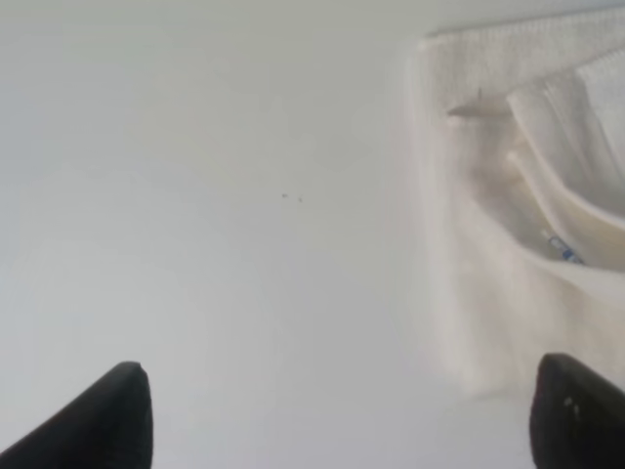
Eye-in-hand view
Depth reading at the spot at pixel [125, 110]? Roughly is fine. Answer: Looks like 317 mm.
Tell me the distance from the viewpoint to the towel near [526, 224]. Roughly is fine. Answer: Its depth is about 288 mm.
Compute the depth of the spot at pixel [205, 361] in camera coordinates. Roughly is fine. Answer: Roughly 315 mm.
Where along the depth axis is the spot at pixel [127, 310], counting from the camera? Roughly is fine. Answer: Its depth is about 318 mm.
